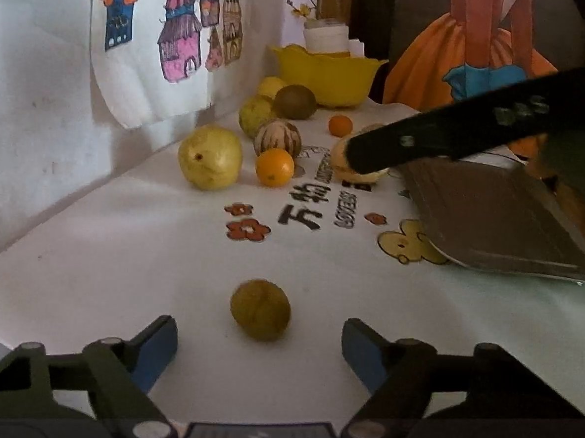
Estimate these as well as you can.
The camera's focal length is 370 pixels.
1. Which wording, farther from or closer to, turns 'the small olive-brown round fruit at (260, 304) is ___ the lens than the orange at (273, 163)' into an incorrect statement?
Farther from
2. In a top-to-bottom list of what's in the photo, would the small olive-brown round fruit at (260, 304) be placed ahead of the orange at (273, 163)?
No
